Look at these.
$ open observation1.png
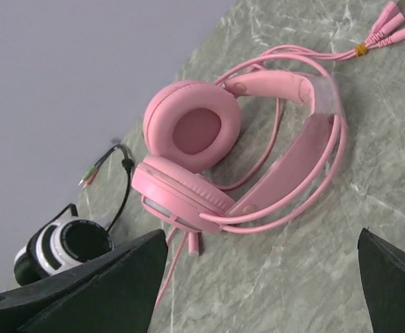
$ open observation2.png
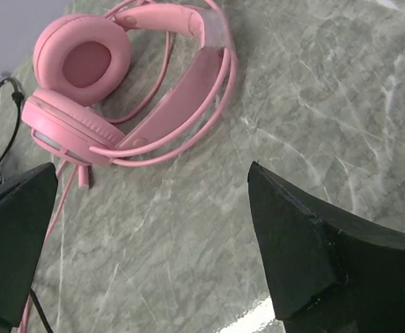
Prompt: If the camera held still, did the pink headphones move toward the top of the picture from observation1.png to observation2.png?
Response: Yes.

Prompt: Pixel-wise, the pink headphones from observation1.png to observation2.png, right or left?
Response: Left.

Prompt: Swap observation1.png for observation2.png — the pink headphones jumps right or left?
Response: Left.

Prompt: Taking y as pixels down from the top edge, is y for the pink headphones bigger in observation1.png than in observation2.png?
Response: Yes.

